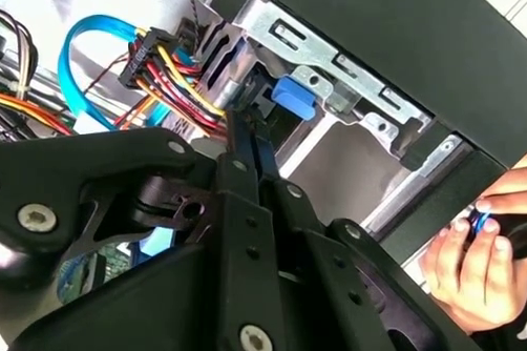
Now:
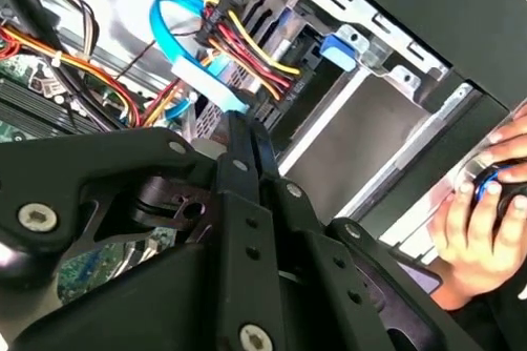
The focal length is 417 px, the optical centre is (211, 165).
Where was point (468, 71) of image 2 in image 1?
[455, 123]
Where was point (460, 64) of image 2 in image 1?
[444, 115]
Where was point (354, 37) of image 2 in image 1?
[313, 80]
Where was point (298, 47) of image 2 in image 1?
[251, 86]
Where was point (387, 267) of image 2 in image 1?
on the gripper
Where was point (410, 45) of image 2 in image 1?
[383, 92]
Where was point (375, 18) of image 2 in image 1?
[336, 59]
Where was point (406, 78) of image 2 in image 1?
[381, 127]
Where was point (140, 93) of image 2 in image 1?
hidden
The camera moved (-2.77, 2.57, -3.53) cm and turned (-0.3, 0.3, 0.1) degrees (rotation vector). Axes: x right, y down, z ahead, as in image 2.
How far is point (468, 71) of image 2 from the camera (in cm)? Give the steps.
Match in image 1: (455, 123)
Lens distortion: small
Corrected for the turn = (455, 123) rotated by (0.3, -0.3, -0.1) degrees = (452, 121)
Parallax in y = 121 − 71 = 50 px
Pixels from centre = 121 − 165 = -44 px
Depth = (focal length × move down − pixels from centre × move ahead) ÷ parallax = (417 × 2.57 − (-44) × (-3.53)) ÷ 50 = (1071.69 − 155.32) ÷ 50 = 916.37 ÷ 50 = 18.3 cm
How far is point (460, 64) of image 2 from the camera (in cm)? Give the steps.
Match in image 1: (444, 115)
Lens distortion: small
Corrected for the turn = (444, 115) rotated by (0.3, -0.3, -0.1) degrees = (441, 113)
Parallax in y = 113 − 64 = 49 px
Pixels from centre = 113 − 165 = -52 px
Depth = (focal length × move down − pixels from centre × move ahead) ÷ parallax = (417 × 2.57 − (-52) × (-3.53)) ÷ 49 = (1071.69 − 183.56) ÷ 49 = 888.13 ÷ 49 = 18.1 cm
